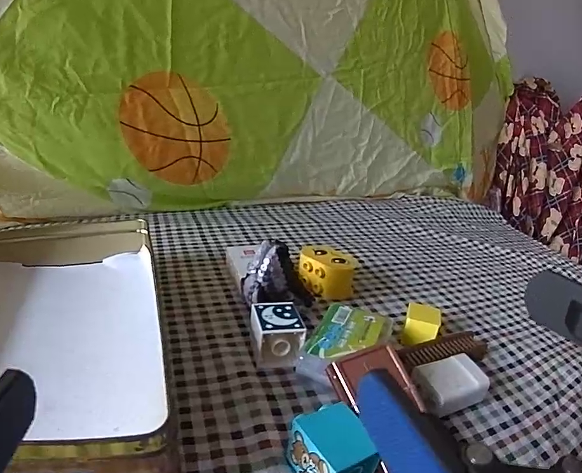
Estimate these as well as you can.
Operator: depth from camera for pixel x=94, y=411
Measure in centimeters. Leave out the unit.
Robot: 18.6
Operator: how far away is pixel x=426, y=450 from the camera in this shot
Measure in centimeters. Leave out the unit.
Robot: 7.4
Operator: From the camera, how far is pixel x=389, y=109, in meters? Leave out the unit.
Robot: 0.645
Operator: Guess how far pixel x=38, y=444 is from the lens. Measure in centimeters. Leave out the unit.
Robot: 10.9
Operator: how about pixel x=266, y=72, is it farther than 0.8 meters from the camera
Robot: No
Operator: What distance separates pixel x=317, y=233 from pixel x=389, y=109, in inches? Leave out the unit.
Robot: 11.4
